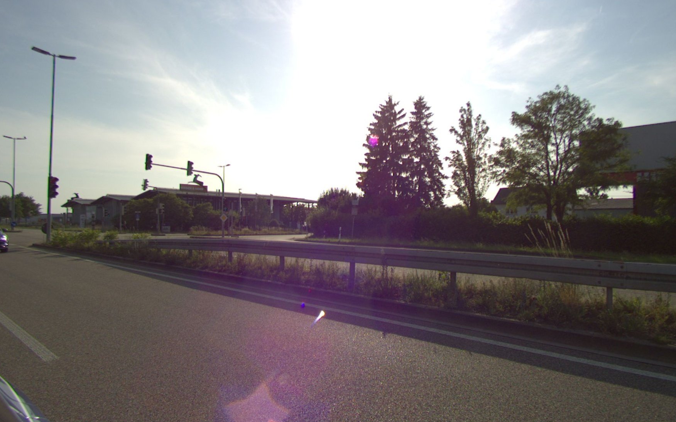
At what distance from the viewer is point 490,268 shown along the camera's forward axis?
18.2 ft

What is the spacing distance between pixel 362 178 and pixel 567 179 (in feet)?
70.4

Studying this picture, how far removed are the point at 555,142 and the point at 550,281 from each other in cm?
2643

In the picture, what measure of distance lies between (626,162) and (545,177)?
8.62 metres

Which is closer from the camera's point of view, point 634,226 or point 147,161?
point 634,226

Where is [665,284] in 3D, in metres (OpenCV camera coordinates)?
(3.63, 0.80, 4.40)

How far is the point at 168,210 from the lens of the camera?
202ft

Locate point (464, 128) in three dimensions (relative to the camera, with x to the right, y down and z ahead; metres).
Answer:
(9.89, -6.26, 30.43)

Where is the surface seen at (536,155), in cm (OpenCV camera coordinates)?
(1417, -388, 2808)

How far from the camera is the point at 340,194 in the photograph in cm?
4744

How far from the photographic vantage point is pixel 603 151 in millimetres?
23733

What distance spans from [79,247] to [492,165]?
24.6m

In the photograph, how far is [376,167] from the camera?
44629 mm

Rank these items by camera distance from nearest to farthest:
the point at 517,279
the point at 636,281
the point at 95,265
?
the point at 636,281
the point at 517,279
the point at 95,265

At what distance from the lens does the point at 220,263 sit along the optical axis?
9.64 meters

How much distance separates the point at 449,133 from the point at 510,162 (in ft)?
17.7

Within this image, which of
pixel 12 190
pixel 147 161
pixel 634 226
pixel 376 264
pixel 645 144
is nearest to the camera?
pixel 376 264

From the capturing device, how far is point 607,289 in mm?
5078

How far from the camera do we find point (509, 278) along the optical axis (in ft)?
19.3

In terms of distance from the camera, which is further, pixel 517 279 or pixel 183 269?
pixel 183 269

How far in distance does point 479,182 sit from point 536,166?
406 cm

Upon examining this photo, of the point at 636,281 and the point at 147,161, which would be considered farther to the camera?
the point at 147,161

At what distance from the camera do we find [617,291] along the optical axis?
15.5 feet
